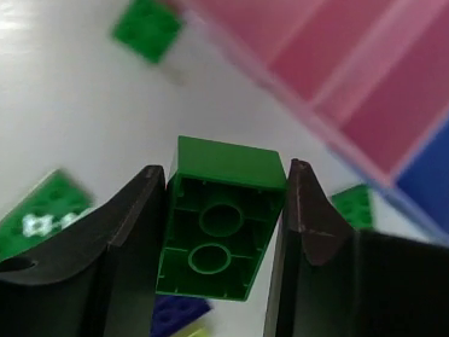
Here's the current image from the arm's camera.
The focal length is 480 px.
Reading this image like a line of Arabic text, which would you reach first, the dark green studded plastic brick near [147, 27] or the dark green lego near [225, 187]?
the dark green lego

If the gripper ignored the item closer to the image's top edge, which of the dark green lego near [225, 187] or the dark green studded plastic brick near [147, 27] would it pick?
the dark green lego

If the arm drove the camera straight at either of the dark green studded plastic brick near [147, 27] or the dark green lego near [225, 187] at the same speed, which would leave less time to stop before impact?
the dark green lego

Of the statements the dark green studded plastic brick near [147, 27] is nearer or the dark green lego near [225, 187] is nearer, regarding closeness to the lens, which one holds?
the dark green lego is nearer

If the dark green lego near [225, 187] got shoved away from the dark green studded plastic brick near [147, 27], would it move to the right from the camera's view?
yes

